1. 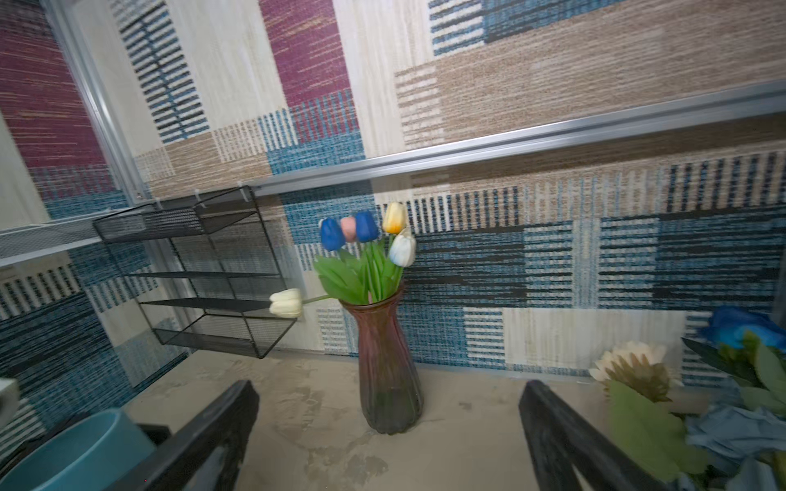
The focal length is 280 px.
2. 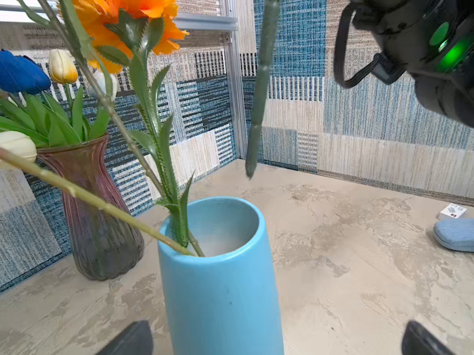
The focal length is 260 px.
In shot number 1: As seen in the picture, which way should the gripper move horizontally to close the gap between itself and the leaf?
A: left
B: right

B

